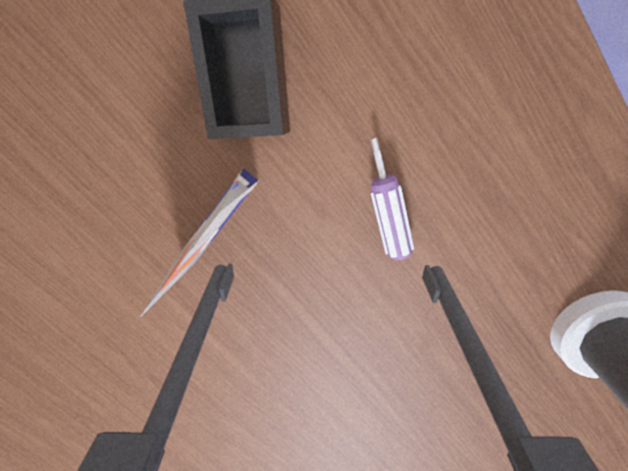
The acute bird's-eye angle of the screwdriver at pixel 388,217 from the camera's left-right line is 73°.
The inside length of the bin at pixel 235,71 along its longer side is 7cm.
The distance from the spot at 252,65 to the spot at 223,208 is 12cm.
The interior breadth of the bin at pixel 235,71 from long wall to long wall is 4cm.
